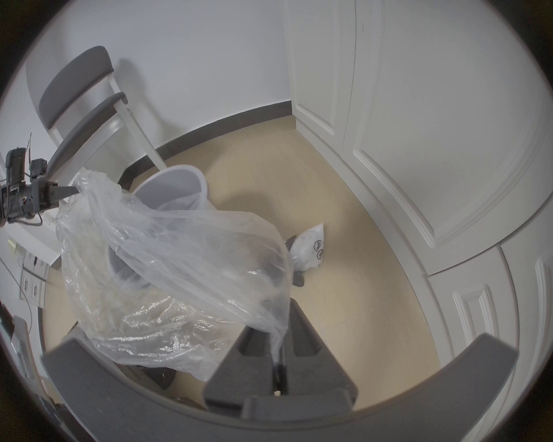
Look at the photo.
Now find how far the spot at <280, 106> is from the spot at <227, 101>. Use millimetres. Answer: 304 mm
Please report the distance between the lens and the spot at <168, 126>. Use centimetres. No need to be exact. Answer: 61 cm
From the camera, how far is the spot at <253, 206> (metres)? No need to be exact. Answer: 0.47 m
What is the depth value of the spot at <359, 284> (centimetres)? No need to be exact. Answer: 32 cm
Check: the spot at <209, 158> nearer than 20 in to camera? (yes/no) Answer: no
